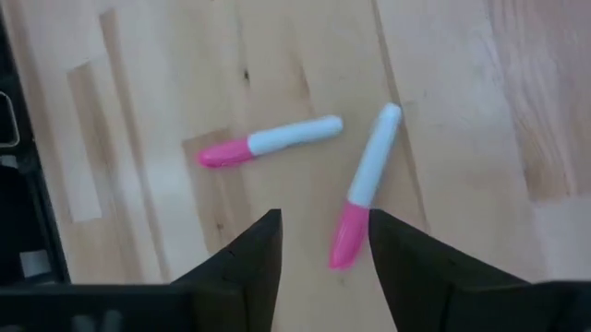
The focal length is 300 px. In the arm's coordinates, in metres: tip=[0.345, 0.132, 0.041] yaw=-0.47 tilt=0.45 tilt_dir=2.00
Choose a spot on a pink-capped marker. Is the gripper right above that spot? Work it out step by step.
Pink-capped marker: at (352, 231)
Spot straight below the gripper: (348, 198)
Offset right in the picture ≈ 0.002 m
Offset up in the picture ≈ -0.017 m
Picture right, in the arm's axes = (cos(yaw), sin(yaw)) = (cos(-0.47), sin(-0.47)) = (0.892, -0.453)
Picture up, in the arm's axes = (-sin(yaw), cos(yaw)) = (0.453, 0.892)
Move = offset right * picture right + offset up * picture up = 0.002 * (0.892, -0.453) + (-0.017) * (0.453, 0.892) = (-0.006, -0.016) m
New position = tip + move = (0.345, 0.132) + (-0.006, -0.016) = (0.339, 0.116) m
Distance to move = sqrt((-0.006)^2 + (-0.016)^2) = 0.017 m
Lined up (within 0.02 m)? 0.017 < 0.02, so yes
